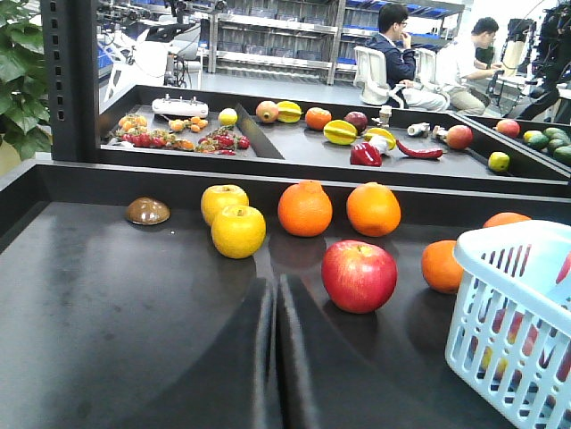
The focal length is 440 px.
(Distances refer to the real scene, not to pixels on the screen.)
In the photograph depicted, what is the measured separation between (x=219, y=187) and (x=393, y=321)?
35.5cm

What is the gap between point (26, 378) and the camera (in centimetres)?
42.3

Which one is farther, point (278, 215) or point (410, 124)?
point (410, 124)

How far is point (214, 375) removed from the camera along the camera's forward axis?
0.07 meters

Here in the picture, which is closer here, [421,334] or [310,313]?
[310,313]

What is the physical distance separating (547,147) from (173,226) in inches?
53.75

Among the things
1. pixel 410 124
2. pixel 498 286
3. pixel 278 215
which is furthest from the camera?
pixel 410 124

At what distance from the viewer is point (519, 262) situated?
54.0 centimetres

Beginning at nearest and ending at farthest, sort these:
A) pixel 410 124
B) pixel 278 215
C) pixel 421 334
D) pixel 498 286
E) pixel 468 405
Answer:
pixel 498 286
pixel 468 405
pixel 421 334
pixel 278 215
pixel 410 124

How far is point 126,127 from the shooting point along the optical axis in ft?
3.94

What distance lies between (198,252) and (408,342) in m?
0.33

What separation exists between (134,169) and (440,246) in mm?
529

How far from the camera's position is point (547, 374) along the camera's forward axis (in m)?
0.39

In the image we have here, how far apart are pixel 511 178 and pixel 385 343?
0.65 m

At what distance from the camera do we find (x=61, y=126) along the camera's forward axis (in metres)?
0.77

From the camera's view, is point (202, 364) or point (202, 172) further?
point (202, 172)

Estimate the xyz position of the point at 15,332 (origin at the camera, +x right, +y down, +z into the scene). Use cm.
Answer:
(-28.2, 14.1, 47.6)

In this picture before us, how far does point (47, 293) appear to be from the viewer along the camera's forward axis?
54.2cm

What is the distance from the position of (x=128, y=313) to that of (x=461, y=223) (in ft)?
2.18

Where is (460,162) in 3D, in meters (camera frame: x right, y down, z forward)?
(0.545, -0.113, 1.330)

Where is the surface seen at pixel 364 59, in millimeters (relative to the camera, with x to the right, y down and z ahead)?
(664, -1088, 3424)

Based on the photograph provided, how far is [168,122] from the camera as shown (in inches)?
53.73

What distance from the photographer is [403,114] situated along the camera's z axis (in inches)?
64.31
